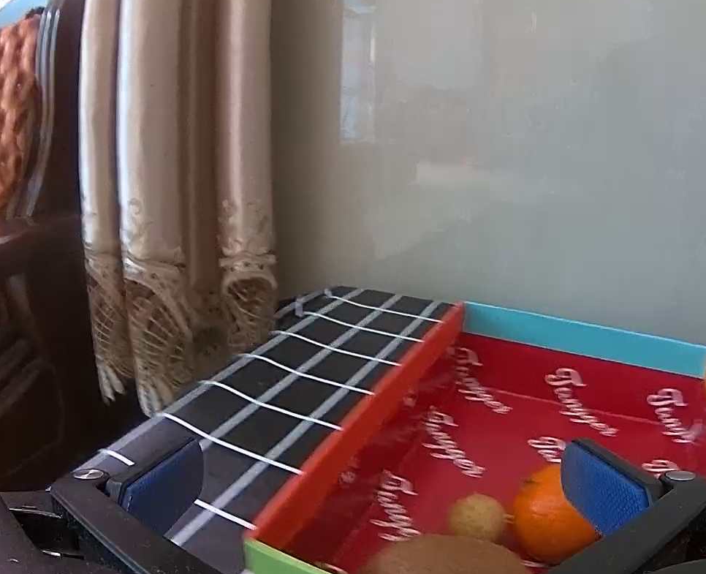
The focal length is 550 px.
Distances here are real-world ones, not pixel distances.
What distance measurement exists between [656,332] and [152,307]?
49.8cm

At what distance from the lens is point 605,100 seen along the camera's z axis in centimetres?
44.4

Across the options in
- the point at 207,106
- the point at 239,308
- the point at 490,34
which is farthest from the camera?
the point at 239,308

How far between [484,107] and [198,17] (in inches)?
11.83

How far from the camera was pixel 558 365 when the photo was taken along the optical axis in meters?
0.327

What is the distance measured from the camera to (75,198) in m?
0.608

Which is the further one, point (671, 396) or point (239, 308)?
point (239, 308)

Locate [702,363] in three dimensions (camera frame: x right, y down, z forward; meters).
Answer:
(0.210, 0.044, 0.279)

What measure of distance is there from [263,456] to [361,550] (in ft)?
0.285

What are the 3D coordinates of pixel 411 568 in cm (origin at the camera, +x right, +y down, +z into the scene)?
(1.7, 8.6, 15.1)

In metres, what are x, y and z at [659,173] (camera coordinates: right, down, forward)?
(0.279, -0.107, 0.438)

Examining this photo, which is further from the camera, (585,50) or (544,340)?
(585,50)

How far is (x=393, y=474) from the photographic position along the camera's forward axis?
26.5cm

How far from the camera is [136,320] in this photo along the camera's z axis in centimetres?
52.9

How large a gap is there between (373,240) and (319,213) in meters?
0.071

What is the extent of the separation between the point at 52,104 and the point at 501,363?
58.0 centimetres

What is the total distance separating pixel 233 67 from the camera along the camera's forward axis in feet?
1.667

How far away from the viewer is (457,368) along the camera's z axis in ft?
1.158

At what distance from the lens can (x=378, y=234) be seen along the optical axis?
0.584m

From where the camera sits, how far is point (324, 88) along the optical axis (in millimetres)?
567

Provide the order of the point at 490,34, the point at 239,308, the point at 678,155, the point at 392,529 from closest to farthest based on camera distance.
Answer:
the point at 392,529, the point at 678,155, the point at 490,34, the point at 239,308

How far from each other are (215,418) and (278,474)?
66 mm

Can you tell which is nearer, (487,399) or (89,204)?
(487,399)
